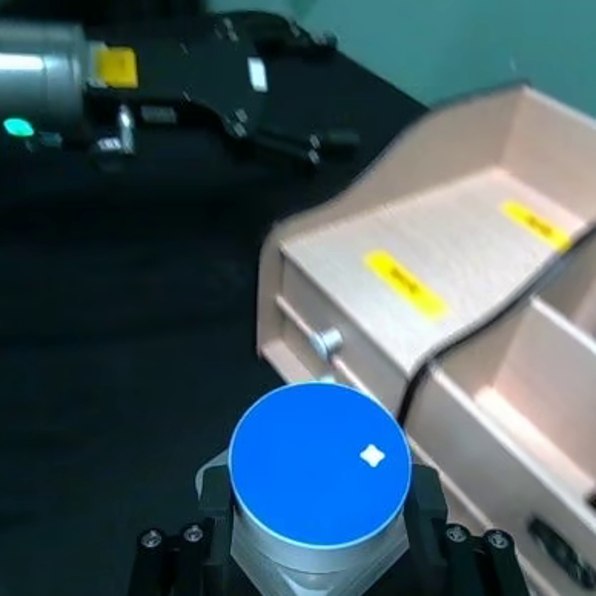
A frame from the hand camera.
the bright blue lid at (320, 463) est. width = 46 mm.
